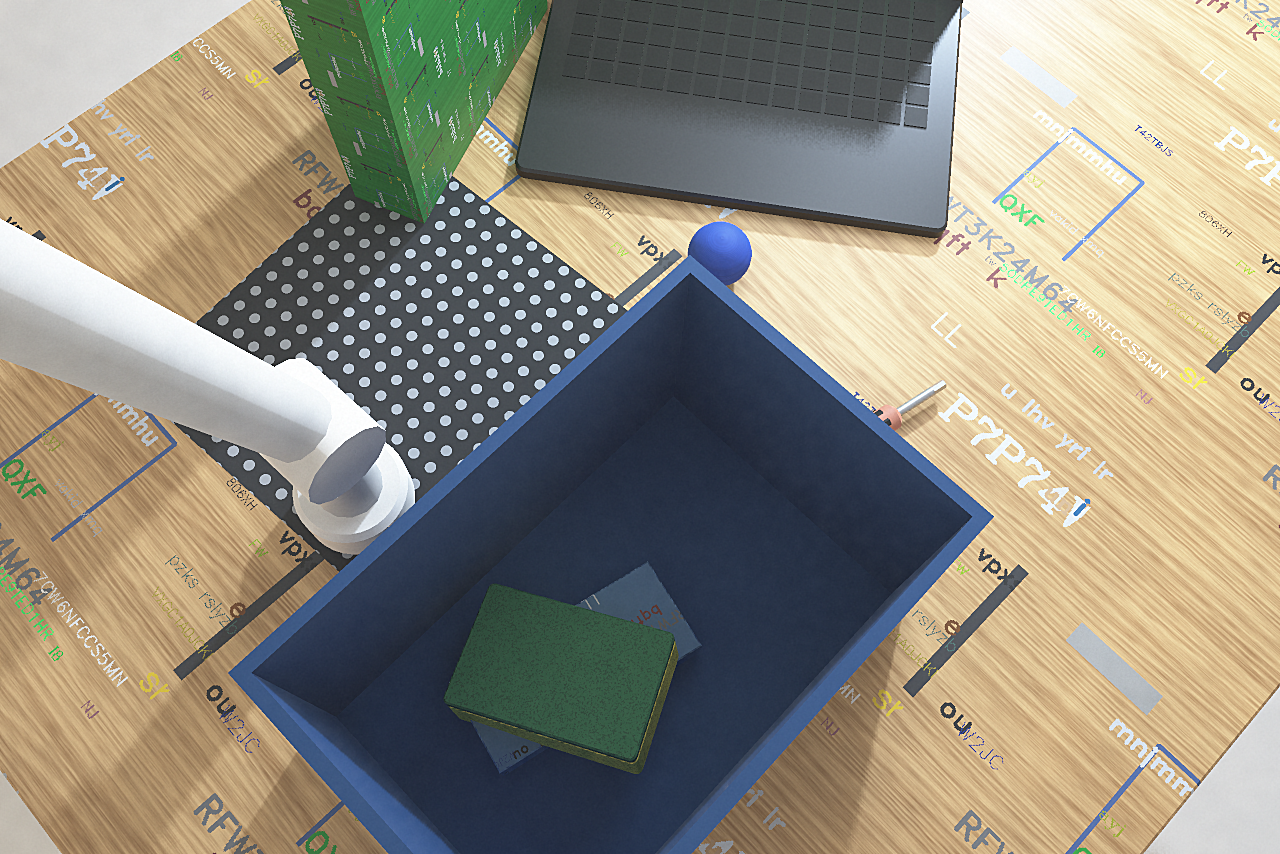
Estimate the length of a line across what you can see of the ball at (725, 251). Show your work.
Real span ≈ 4.0 cm
Edges: (699, 230), (747, 269)
Span in the image = √((747 − 699)² + (269 − 230)²) = 62 px
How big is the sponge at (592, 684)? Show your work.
Real span ≈ 11.6 cm
Edges: (465, 644), (662, 706)
Span in the image = √((662 − 465)² + (706 − 644)²) = 207 px
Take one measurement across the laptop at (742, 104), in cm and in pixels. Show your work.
Real span ≈ 30.3 cm
Edges: (531, 90), (954, 119)
Span in the image = √((954 − 531)² + (119 − 90)²) = 424 px
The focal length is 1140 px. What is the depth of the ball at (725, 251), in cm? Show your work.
Depth = focal length × real span / span in the image = 1140 × 4.0 / 62 = 73.5 cm
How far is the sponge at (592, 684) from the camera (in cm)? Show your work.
Depth = focal length × real span / span in the image = 1140 × 11.6 / 207 = 63.9 cm
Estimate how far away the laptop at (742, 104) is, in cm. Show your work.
Depth = focal length × real span / span in the image = 1140 × 30.3 / 424 = 81.5 cm
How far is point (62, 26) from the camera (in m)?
1.981
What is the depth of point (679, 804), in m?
0.650
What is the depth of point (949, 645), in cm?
68.9
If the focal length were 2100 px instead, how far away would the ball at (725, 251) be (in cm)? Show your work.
Depth = focal length × real span / span in the image = 2100 × 4.0 / 62 = 135.5 cm
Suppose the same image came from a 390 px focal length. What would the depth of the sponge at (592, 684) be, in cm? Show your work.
Depth = focal length × real span / span in the image = 390 × 11.6 / 207 = 21.9 cm
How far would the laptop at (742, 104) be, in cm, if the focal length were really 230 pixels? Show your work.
Depth = focal length × real span / span in the image = 230 × 30.3 / 424 = 16.4 cm
